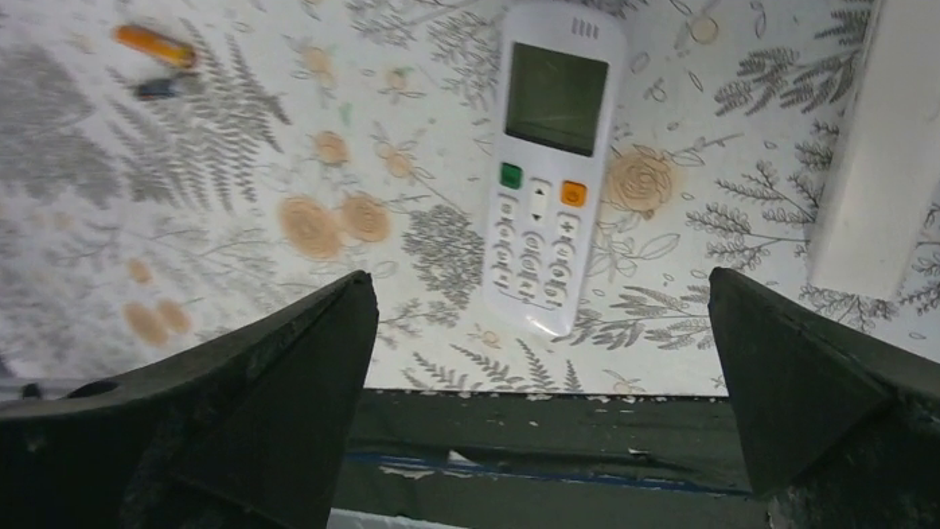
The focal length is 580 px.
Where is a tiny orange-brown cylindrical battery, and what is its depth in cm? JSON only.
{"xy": [135, 37], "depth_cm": 28.8}
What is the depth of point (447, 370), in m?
0.334
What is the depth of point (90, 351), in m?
0.481
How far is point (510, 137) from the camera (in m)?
0.226
